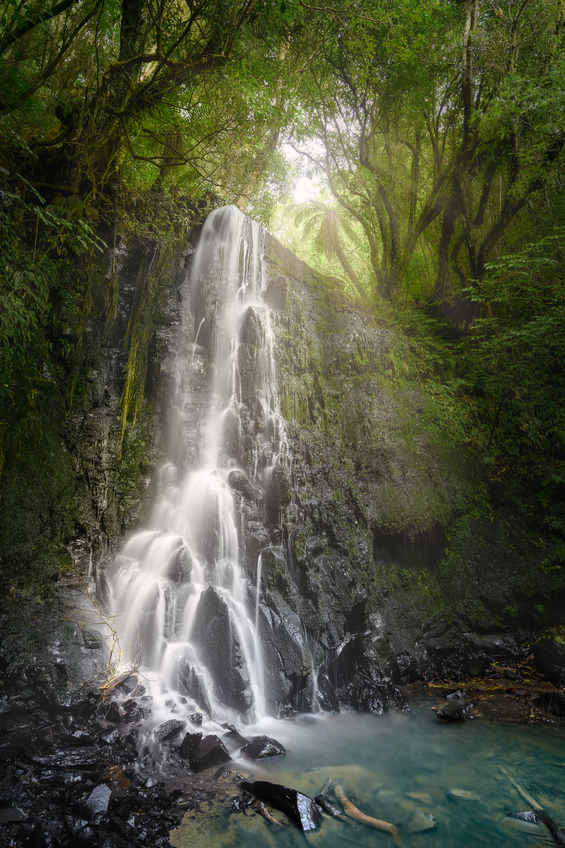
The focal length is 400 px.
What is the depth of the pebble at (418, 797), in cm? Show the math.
Endpoints: (406, 792), (432, 802)
True size ~ 28.7 cm
Size in the image = sqrt((432 - 406)**2 + (802 - 792)**2) = 28 px
Distance from the camera = focal length * true size / size in the image = 400 * 28.7 / 28 = 410.0 cm
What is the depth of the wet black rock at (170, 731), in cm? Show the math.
Endpoints: (154, 737), (185, 721)
True size ~ 38.0 cm
Size in the image = sqrt((185 - 154)**2 + (737 - 721)**2) = 35 px
Distance from the camera = focal length * true size / size in the image = 400 * 38.0 / 35 = 434.3 cm
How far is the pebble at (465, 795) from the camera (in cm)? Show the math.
Endpoints: (447, 791), (480, 798)
True size ~ 35.0 cm
Size in the image = sqrt((480 - 447)**2 + (798 - 791)**2) = 34 px
Distance from the camera = focal length * true size / size in the image = 400 * 35.0 / 34 = 411.8 cm
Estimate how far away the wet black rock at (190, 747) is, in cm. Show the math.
Endpoints: (198, 732), (184, 758)
True size ~ 32.2 cm
Size in the image = sqrt((198 - 184)**2 + (758 - 732)**2) = 30 px
Distance from the camera = focal length * true size / size in the image = 400 * 32.2 / 30 = 429.3 cm
